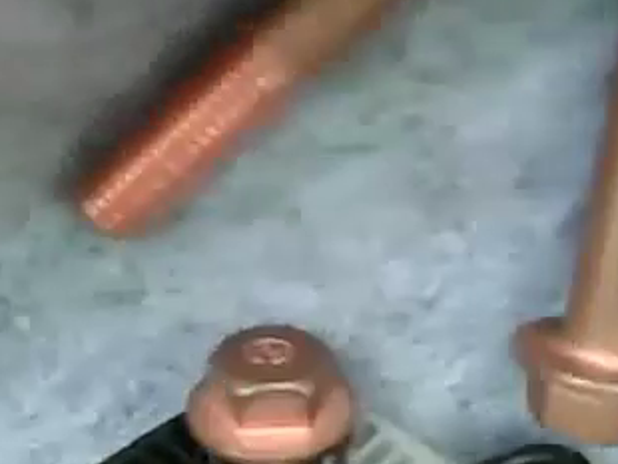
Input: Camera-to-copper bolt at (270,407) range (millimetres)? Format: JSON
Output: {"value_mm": 105}
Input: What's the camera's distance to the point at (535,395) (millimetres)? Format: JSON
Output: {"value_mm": 110}
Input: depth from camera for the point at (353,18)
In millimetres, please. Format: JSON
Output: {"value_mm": 95}
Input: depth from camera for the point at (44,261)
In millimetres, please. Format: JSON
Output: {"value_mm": 105}
